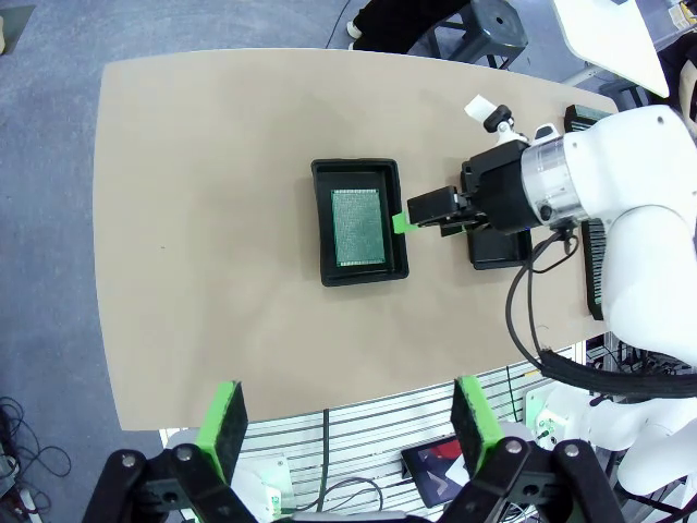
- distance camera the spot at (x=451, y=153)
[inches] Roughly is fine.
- 26 inches
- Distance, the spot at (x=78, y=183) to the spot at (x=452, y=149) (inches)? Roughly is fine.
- 54 inches
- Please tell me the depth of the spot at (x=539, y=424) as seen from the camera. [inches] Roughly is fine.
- 33 inches
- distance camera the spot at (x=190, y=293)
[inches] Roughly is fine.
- 21 inches
